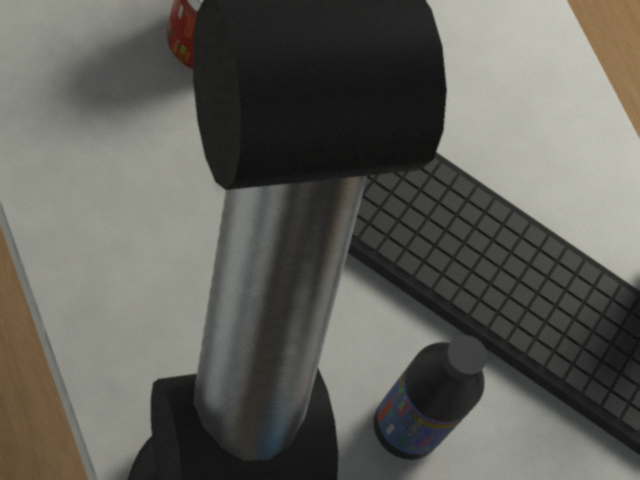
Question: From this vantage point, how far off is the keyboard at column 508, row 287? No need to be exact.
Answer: 1.3 metres.

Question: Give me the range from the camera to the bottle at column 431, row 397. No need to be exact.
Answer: Somewhere near 1.1 metres.

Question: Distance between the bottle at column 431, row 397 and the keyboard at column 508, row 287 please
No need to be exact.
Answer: Straight line: 0.2 metres.

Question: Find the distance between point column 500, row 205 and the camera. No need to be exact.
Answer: 1.3 metres from the camera.

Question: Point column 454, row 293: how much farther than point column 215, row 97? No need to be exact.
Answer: 0.5 metres farther.

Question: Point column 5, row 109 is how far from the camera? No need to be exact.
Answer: Somewhere near 1.3 metres.

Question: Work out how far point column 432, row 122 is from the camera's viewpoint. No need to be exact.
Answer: It's roughly 0.7 metres from the lens.

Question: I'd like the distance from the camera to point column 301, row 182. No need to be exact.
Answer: Roughly 0.8 metres from the viewpoint.

